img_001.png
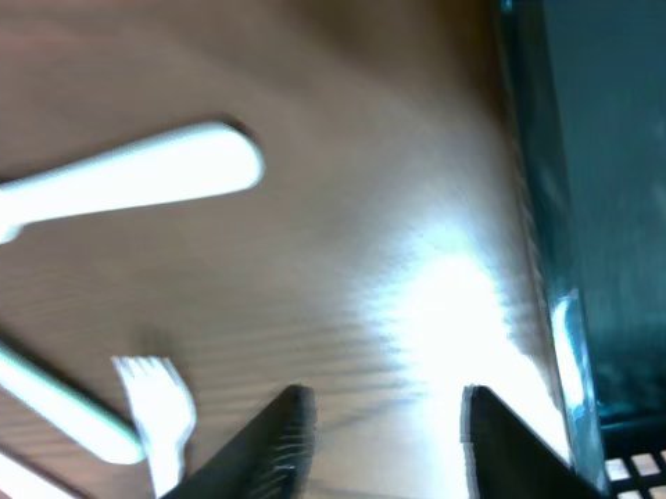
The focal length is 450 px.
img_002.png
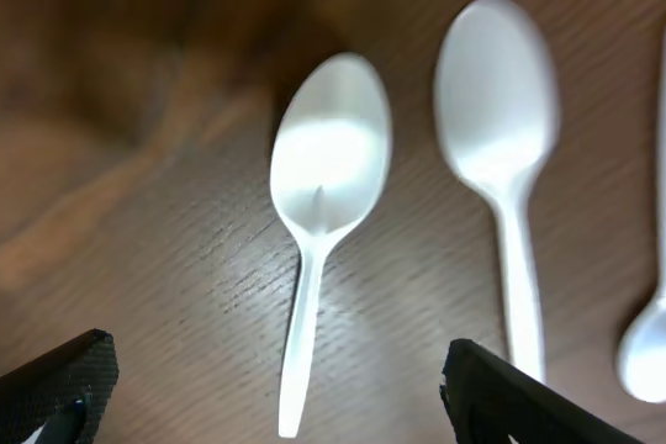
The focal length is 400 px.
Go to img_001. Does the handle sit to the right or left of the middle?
left

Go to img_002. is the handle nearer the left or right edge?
right

